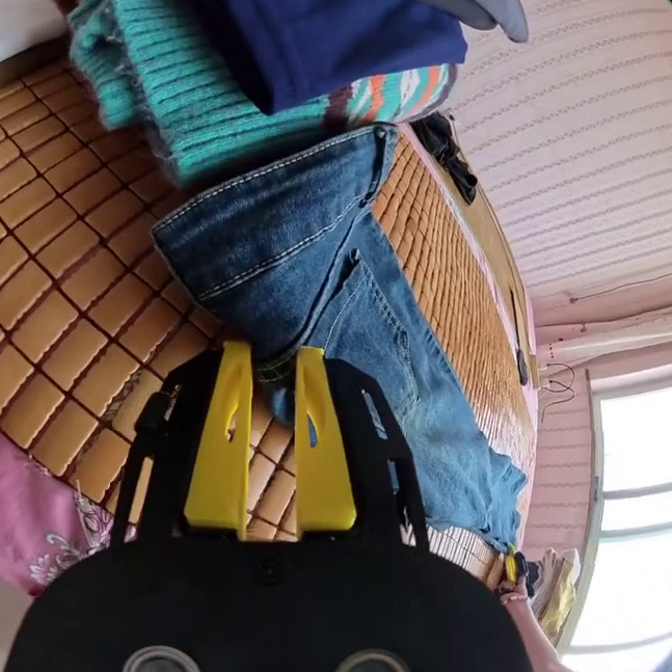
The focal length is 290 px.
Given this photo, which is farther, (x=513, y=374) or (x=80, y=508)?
(x=513, y=374)

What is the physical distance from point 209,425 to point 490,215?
1.759m

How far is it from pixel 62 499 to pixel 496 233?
1794mm

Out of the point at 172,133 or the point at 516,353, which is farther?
the point at 516,353

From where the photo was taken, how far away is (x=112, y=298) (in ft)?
0.474

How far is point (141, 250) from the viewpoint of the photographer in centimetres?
16.2

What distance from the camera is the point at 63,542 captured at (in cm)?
9.2

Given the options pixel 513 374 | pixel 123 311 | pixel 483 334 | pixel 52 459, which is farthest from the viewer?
pixel 513 374

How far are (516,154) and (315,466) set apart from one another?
1.983m

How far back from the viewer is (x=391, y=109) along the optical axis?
0.615ft

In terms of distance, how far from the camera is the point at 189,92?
9.7 cm

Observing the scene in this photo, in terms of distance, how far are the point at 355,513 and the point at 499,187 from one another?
6.562 ft

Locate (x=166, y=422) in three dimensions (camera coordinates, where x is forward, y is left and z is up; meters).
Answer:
(0.074, 0.049, -0.026)

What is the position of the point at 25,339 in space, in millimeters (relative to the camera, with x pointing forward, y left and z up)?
(100, 169, -1)

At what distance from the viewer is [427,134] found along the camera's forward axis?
0.765 metres

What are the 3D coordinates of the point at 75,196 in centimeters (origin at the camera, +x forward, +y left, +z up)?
(12.9, 16.7, 9.6)

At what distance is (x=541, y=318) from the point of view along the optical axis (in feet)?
6.822

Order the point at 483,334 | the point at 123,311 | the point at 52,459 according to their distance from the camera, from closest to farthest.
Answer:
the point at 52,459 < the point at 123,311 < the point at 483,334

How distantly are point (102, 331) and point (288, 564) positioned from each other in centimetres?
16.6

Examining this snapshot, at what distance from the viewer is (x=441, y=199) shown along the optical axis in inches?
29.48

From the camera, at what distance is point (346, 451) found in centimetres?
7.9
